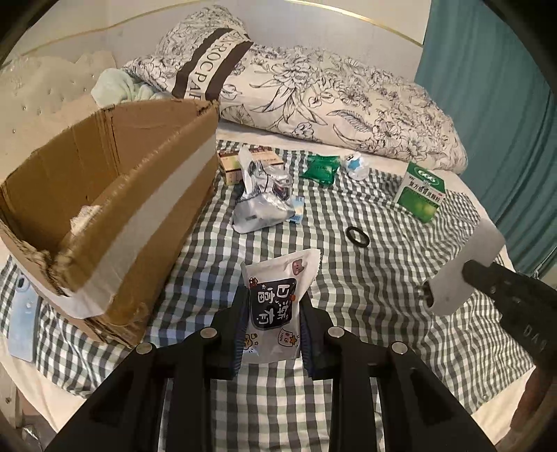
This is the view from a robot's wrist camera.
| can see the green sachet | Yes. |
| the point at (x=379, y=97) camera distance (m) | 0.50 |
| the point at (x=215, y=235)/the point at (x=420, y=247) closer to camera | point at (x=215, y=235) |
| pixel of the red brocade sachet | Can't see any red brocade sachet. |
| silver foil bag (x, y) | (x=261, y=198) |
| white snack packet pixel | (x=275, y=306) |
